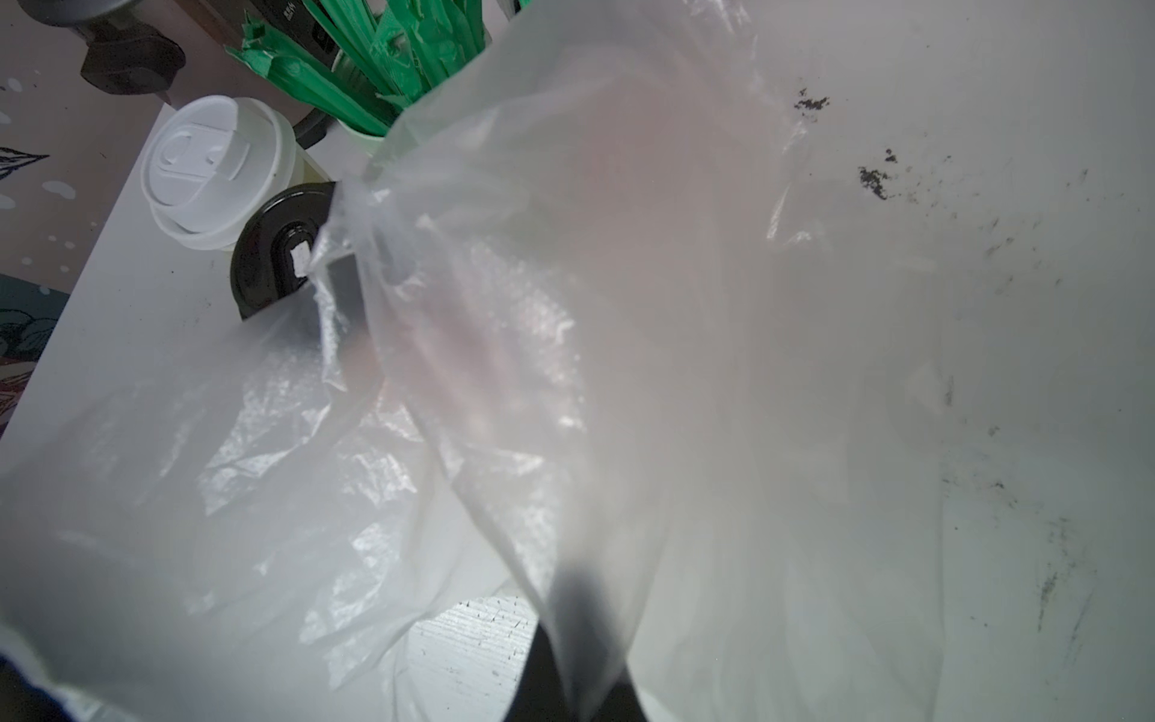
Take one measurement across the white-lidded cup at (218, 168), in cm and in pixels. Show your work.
True span ~ 8.7 cm
Endpoints: (153, 214), (287, 121)
Span in the image = sqrt((287 - 153)**2 + (214 - 121)**2) = 163 px
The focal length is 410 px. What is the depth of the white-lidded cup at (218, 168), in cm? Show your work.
Depth = focal length * true span / span in the image = 410 * 8.7 / 163 = 21.9 cm
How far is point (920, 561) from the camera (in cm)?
27.0
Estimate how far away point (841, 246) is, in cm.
32.9
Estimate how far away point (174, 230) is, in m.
0.225
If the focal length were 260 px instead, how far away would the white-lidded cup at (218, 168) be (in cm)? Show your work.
Depth = focal length * true span / span in the image = 260 * 8.7 / 163 = 13.9 cm
